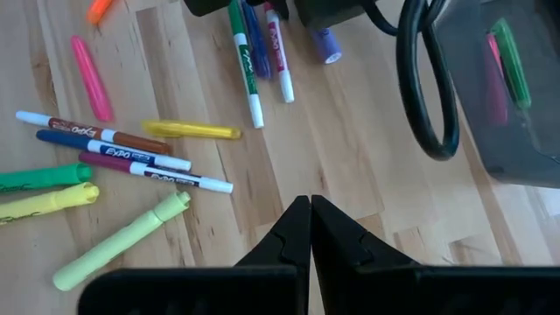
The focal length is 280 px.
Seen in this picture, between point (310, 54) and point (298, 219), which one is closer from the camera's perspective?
point (298, 219)

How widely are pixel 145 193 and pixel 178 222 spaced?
0.130 feet

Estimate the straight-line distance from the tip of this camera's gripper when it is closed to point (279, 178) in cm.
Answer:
14.8

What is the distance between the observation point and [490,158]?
0.252 m

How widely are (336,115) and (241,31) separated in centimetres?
11.9

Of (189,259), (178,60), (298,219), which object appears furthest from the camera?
(178,60)

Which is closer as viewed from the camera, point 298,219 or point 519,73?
point 298,219

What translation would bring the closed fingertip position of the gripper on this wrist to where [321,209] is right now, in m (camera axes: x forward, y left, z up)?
(-0.018, -0.001, 0.002)

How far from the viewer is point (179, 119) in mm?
261

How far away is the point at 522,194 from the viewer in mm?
261

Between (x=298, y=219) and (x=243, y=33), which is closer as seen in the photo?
(x=298, y=219)

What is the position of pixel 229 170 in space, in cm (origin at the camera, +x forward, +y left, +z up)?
(25.6, 5.1, -1.1)

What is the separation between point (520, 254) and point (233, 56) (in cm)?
32.2

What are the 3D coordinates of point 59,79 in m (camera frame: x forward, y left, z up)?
(0.262, 0.212, 0.074)

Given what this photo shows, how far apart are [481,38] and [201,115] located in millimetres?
265

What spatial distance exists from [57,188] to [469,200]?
0.374 meters

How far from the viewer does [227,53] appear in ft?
0.884

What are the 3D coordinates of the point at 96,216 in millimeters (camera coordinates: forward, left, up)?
(247, 167, -52)

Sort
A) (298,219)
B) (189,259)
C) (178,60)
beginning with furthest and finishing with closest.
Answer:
(178,60)
(189,259)
(298,219)

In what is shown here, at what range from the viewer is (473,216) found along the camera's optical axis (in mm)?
257

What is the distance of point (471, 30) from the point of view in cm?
25.5

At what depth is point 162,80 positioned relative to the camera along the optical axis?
0.265 m

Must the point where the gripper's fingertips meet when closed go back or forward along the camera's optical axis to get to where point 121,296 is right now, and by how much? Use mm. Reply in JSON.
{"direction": "back", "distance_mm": 74}

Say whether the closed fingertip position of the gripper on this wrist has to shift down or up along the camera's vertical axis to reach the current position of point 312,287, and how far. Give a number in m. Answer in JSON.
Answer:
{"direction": "down", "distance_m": 0.094}

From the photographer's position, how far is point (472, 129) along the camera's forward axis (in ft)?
0.869

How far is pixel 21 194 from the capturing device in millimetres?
248

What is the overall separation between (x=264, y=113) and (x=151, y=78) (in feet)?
0.366
